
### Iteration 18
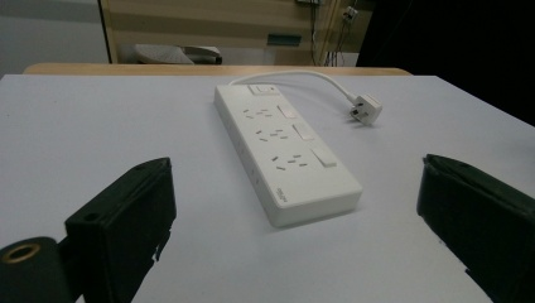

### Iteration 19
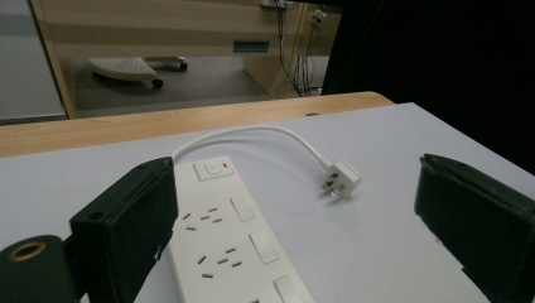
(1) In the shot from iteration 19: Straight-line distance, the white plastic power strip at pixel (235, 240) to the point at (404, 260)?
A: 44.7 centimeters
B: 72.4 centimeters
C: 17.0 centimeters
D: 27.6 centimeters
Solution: C
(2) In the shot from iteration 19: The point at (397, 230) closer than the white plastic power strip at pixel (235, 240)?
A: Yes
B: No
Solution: B
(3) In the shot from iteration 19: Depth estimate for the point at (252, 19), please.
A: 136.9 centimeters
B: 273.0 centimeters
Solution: A
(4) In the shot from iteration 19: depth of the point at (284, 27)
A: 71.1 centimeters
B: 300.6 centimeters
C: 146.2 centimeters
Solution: C
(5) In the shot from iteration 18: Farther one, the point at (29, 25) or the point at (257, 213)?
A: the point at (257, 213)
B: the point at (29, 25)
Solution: B
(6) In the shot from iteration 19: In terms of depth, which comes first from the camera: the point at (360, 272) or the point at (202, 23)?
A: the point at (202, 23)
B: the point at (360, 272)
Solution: B
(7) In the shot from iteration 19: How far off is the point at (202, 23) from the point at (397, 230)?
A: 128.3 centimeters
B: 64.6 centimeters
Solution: A
